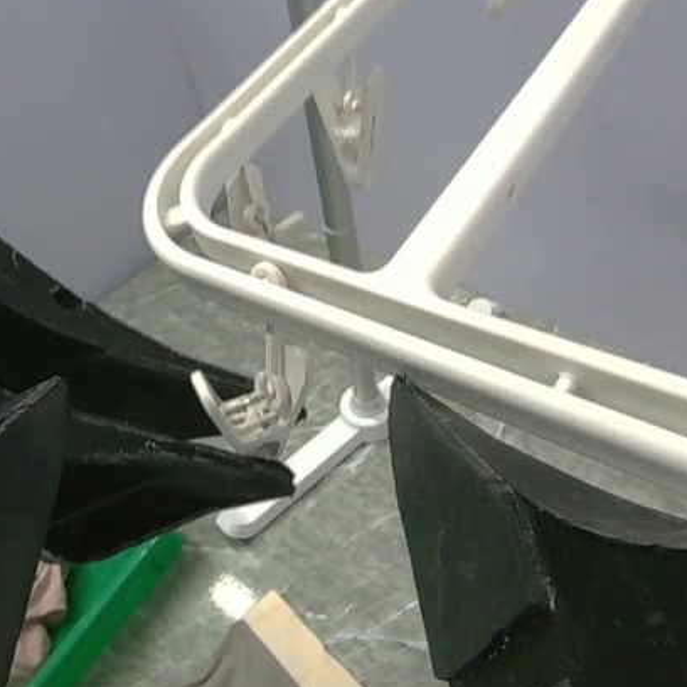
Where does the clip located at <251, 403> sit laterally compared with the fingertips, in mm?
I'd say 6 mm right.
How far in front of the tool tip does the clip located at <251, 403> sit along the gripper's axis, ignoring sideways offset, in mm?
Roughly 21 mm ahead of the tips.
